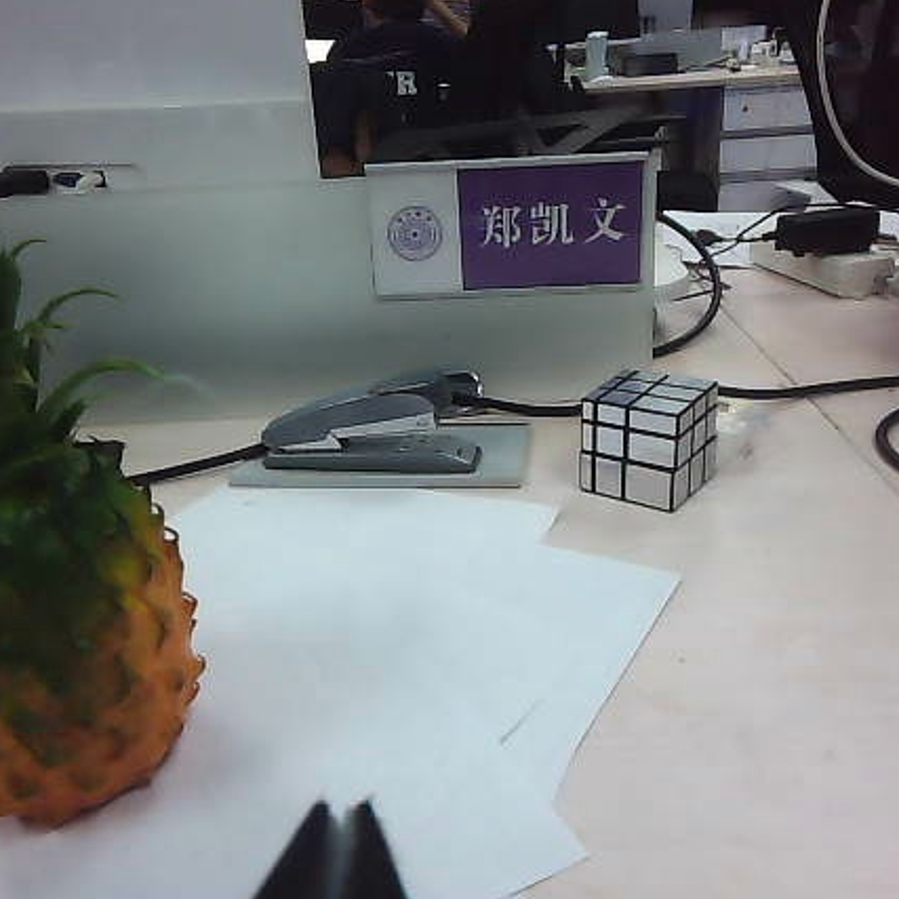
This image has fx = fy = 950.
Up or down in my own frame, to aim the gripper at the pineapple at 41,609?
down

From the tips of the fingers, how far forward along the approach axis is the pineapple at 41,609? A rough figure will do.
16 cm

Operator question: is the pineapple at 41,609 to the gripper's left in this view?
yes

